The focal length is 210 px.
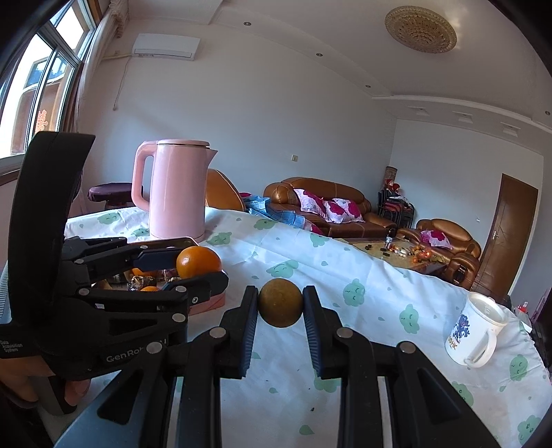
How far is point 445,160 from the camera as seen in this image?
9.739 ft

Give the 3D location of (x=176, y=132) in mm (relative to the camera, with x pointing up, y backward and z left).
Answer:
(1206, -2019, 1179)

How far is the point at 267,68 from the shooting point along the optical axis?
7.206 feet

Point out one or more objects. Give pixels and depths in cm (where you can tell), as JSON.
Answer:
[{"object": "brown-green round fruit", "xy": [281, 306], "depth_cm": 10.7}, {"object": "white mug", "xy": [477, 332]}]

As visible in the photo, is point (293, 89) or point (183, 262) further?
point (293, 89)

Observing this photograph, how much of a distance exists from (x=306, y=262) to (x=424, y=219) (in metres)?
4.057

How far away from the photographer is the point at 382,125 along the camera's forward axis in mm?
3615

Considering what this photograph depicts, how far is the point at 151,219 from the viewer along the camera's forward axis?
0.417 metres

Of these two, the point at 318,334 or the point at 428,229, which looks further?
the point at 428,229

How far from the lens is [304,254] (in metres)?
0.438

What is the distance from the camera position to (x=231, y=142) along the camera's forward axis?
94.69 inches

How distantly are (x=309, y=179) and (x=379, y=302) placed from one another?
2.796 metres

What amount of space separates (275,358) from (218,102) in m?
2.701

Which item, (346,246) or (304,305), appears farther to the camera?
(346,246)

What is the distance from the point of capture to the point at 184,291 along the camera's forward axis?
4.50 inches

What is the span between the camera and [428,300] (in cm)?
31.7

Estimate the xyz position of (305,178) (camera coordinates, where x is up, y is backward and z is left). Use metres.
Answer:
(0.839, -2.930, -0.384)

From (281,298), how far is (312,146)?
326.3 cm
